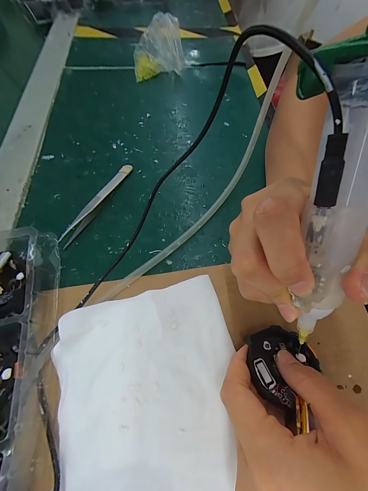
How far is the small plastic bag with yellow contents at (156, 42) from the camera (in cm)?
32.7
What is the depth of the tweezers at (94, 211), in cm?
22.5
